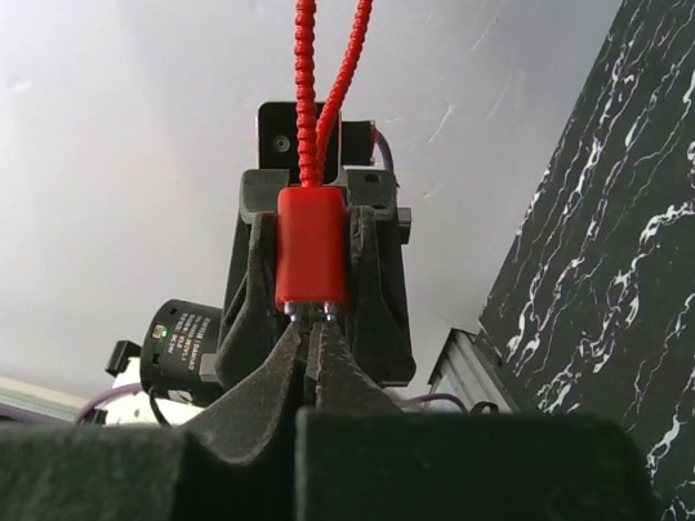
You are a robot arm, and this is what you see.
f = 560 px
camera range to pixel (x=418, y=216):
777 mm
straight-line distance pixel (x=686, y=161) to pixel (x=39, y=127):
726 mm
pixel (x=181, y=203) vs pixel (x=686, y=161) farther:
pixel (x=181, y=203)
range to pixel (x=419, y=381):
854 mm
depth to pixel (x=522, y=75):
733 mm
